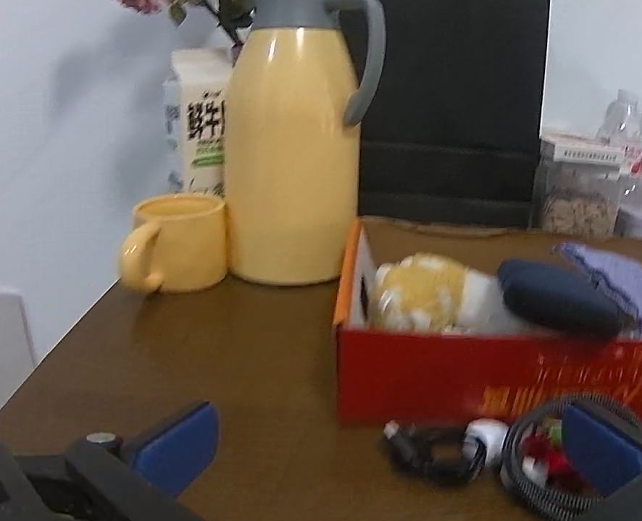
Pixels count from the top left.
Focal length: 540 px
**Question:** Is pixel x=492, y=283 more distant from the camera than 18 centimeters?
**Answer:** yes

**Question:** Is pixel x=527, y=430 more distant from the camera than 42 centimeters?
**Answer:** no

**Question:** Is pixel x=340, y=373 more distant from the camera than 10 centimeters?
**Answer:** yes

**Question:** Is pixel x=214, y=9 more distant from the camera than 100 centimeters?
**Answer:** no

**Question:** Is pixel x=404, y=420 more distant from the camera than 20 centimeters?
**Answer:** yes

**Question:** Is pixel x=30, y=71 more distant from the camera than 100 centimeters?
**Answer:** no

